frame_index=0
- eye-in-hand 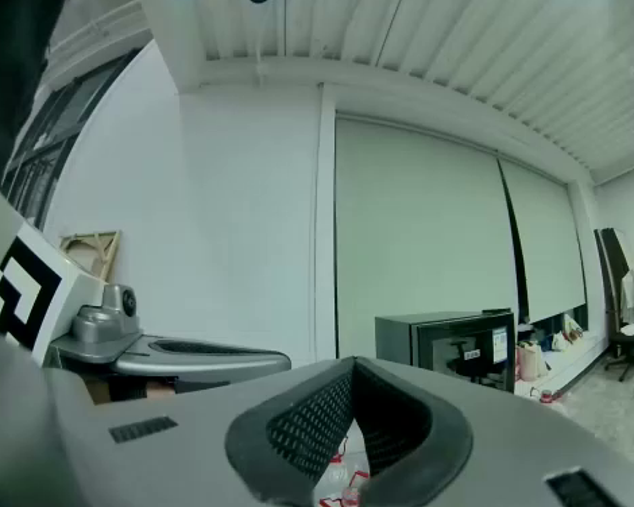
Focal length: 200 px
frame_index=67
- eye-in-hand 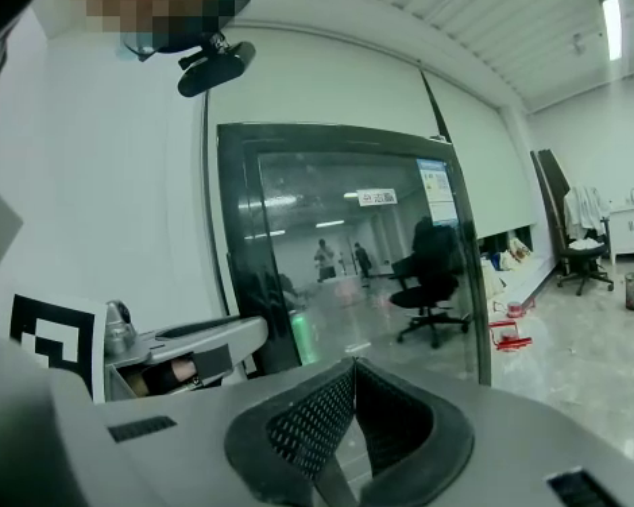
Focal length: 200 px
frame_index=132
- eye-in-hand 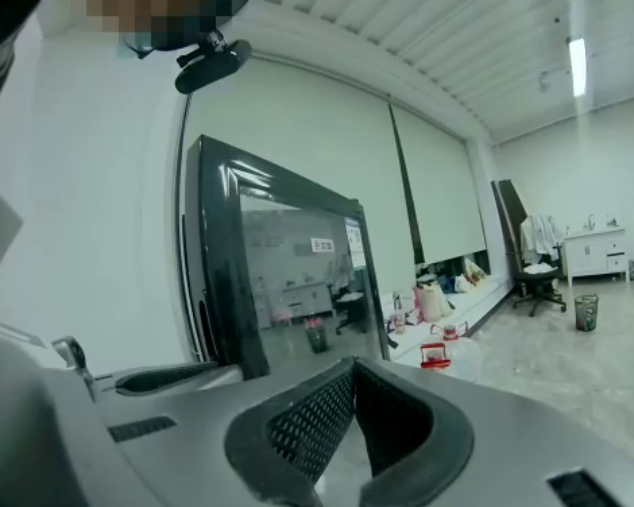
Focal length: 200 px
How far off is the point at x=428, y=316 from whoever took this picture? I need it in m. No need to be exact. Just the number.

1.3

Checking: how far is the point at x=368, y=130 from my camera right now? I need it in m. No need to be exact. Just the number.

1.7

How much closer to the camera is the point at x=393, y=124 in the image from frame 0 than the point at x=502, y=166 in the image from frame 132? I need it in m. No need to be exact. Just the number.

1.0

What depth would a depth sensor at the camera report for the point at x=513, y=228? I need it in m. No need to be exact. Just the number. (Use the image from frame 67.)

1.7

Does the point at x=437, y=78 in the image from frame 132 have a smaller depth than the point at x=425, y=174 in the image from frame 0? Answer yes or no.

No

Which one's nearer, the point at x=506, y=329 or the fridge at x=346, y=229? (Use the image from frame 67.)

fridge at x=346, y=229

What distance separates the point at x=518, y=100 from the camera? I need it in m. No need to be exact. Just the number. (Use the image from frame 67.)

1.9

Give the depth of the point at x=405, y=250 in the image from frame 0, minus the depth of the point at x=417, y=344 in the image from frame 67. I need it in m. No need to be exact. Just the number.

1.1

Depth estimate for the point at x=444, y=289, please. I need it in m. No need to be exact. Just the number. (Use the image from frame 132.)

2.0

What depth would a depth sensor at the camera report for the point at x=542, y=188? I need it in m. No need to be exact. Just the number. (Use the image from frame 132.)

2.0

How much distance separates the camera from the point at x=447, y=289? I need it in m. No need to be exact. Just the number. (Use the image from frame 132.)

2.0

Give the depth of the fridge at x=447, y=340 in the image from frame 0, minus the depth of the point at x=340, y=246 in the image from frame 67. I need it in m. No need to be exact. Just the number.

0.2

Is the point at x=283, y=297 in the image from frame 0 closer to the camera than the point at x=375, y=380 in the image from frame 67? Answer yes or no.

No

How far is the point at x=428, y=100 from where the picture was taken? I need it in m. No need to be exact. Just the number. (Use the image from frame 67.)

1.5

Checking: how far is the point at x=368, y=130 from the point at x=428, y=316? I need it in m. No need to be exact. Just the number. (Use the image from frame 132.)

1.7

